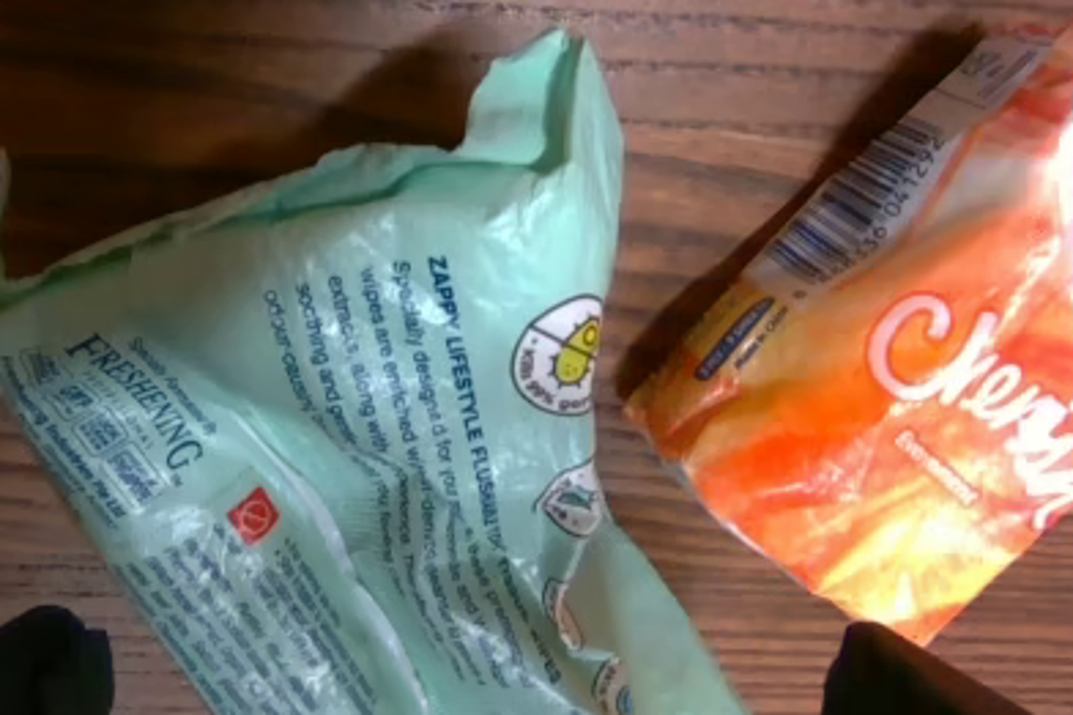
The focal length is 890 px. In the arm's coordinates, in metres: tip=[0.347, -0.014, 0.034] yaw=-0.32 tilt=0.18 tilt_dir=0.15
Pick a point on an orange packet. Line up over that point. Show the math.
Orange packet: pixel (1025, 280)
Going straight down, the gripper lands at: (436, 589)
Offset right in the picture ≈ 0.069 m
Offset up in the picture ≈ 0.037 m
Picture right, in the arm's axes = (cos(yaw), sin(yaw)) = (cos(-0.32), sin(-0.32)) = (0.949, -0.315)
Picture up, in the arm's axes = (-sin(yaw), cos(yaw)) = (0.315, 0.949)
Move = offset right · picture right + offset up · picture up = 0.069 · (0.949, -0.315) + 0.037 · (0.315, 0.949) = (0.077, 0.013) m
New position = tip + move = (0.347, -0.014) + (0.077, 0.013) = (0.424, -0.001) m
Distance to move = √(0.077² + 0.013²) = 0.078 m
Lined up before moving (within 0.02 m)? 0.078 ≥ 0.02, so no
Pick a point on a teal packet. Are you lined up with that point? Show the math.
Teal packet: pixel (296, 371)
Going straight down, the gripper lands at: (436, 589)
Offset right in the picture ≈ -0.014 m
Offset up in the picture ≈ 0.031 m
Picture right, in the arm's axes = (cos(yaw), sin(yaw)) = (cos(-0.32), sin(-0.32)) = (0.949, -0.315)
Picture up, in the arm's axes = (-sin(yaw), cos(yaw)) = (0.315, 0.949)
Move = offset right · picture right + offset up · picture up = -0.014 · (0.949, -0.315) + 0.031 · (0.315, 0.949) = (-0.004, 0.034) m
New position = tip + move = (0.347, -0.014) + (-0.004, 0.034) = (0.343, 0.020) m
Distance to move = √((-0.004)² + 0.034²) = 0.034 m
Lined up (within 0.02 m)? 0.034 ≥ 0.02, so no
